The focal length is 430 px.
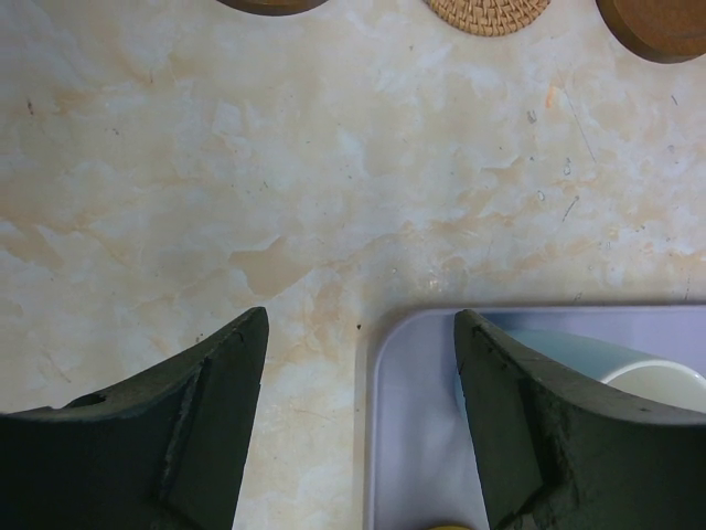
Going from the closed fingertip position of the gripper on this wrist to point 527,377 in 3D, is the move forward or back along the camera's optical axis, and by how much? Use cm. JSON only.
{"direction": "back", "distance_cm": 6.1}

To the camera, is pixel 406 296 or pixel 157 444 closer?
pixel 157 444

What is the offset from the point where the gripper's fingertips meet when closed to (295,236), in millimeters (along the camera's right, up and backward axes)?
(-35, 35, -81)

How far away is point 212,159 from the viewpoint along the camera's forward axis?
0.720 ft

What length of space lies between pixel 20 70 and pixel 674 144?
0.372 metres

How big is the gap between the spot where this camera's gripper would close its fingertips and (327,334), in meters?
0.092

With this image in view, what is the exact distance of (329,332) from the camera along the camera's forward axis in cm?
23.7

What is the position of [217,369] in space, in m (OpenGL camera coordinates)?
(-0.032, -0.024, -0.098)

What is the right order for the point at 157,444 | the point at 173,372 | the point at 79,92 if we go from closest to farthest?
1. the point at 157,444
2. the point at 173,372
3. the point at 79,92

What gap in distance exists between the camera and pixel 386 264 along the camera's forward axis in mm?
242

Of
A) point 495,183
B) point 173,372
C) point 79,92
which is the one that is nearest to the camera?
point 173,372

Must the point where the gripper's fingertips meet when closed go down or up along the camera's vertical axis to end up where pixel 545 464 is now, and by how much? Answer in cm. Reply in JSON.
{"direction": "down", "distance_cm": 1.7}

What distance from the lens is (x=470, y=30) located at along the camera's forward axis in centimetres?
24.1

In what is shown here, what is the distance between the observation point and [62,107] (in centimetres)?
20.4

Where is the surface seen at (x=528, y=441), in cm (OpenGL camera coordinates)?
(3.4, -3.5, -8.5)

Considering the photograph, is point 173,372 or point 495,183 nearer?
point 173,372

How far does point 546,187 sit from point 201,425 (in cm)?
23.9

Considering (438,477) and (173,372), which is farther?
(438,477)

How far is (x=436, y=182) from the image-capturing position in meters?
0.245

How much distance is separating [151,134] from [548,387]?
21.1 centimetres

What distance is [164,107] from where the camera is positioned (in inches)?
8.40

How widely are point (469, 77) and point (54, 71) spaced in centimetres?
21.3

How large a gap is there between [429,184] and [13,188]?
0.682ft

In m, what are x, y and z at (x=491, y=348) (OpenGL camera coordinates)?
(0.033, -0.021, -0.109)

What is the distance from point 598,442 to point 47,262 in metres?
0.236

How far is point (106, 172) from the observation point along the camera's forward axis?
0.209 m

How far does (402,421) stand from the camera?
0.246 m
